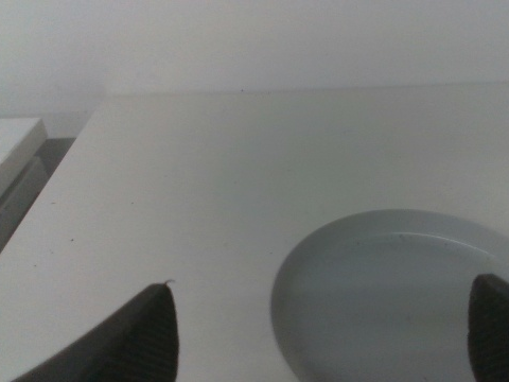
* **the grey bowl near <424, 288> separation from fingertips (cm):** 22
